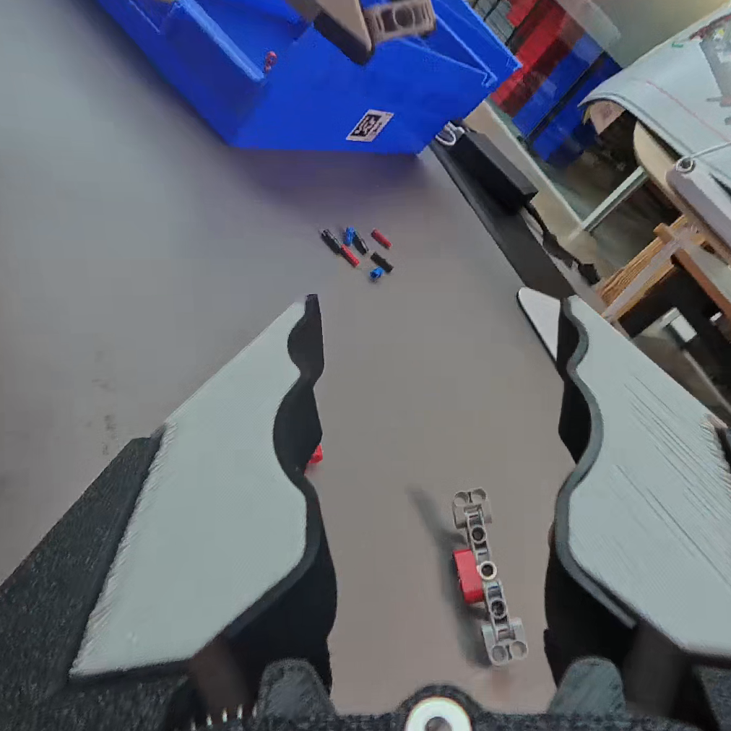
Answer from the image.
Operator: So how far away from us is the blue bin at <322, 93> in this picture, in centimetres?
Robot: Maybe 36.7 centimetres.
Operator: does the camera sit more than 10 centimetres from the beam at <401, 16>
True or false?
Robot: True
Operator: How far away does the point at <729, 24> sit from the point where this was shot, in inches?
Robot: I'd estimate 16.7 inches.
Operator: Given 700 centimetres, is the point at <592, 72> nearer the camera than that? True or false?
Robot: True
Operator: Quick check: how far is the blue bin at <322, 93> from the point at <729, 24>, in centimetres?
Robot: Best guess: 34.0 centimetres.
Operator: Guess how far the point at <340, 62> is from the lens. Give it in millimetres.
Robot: It's 347 millimetres away.
